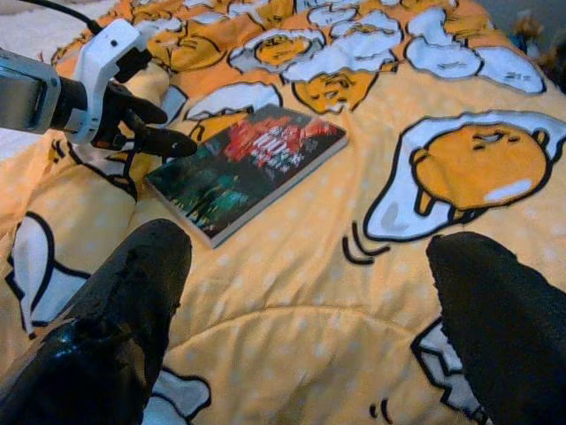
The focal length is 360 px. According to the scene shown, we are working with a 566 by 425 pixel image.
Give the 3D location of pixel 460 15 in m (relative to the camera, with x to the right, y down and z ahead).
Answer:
(0.315, -0.343, 0.630)

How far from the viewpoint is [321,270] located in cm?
31.2

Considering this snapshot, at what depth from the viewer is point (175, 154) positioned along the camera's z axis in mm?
400

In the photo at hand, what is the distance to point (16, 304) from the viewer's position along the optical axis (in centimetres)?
34.6

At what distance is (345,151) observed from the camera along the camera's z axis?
15.50 inches

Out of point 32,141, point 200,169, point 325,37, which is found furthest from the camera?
point 325,37

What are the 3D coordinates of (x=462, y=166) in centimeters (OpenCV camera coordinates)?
(17.7, -4.3, 35.1)

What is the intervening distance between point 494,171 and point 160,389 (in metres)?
0.370

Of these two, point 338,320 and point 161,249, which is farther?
point 338,320

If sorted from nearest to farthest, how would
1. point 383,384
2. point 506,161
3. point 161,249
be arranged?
point 161,249, point 383,384, point 506,161

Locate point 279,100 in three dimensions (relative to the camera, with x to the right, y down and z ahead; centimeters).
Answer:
(-0.3, -15.2, 49.9)

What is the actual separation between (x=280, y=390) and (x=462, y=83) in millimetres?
414

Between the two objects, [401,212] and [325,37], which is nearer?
[401,212]

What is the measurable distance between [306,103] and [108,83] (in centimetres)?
24.8

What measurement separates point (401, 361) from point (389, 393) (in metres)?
0.030

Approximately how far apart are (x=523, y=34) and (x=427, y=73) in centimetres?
83.0

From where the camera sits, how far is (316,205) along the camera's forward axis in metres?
0.350

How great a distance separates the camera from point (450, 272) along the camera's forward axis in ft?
0.300

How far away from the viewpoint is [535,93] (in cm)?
42.9

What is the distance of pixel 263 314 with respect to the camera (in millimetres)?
308

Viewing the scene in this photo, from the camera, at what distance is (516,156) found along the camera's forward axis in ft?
1.145

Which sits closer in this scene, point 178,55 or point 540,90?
point 540,90

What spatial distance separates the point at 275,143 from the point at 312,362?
0.238 meters
